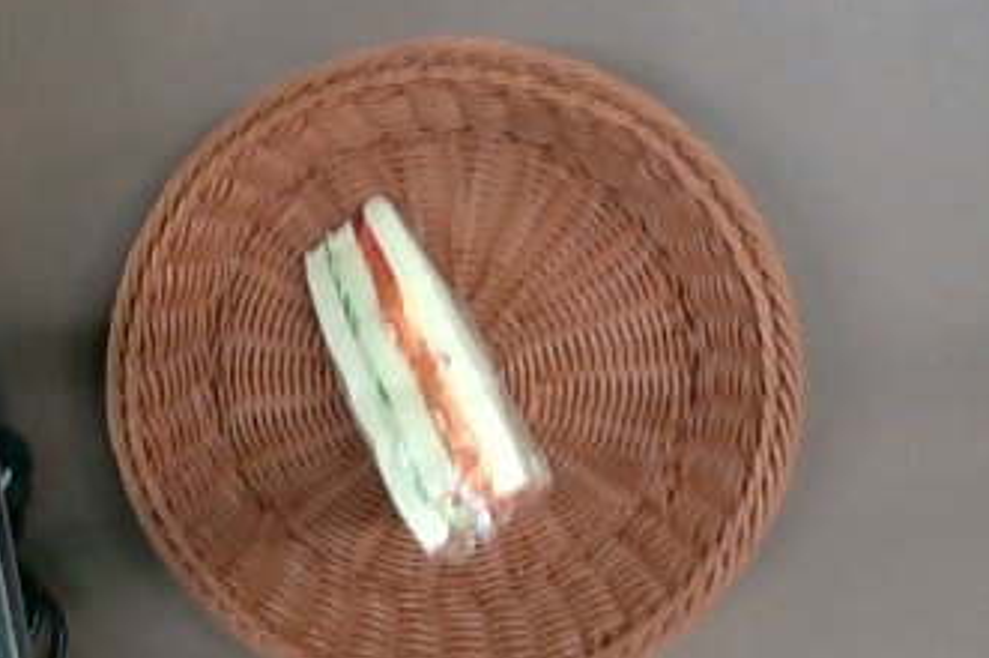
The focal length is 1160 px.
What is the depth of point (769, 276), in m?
0.472
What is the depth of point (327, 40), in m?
0.510
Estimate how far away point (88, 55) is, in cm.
51.7
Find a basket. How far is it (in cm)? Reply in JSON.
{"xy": [614, 264], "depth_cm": 51.5}
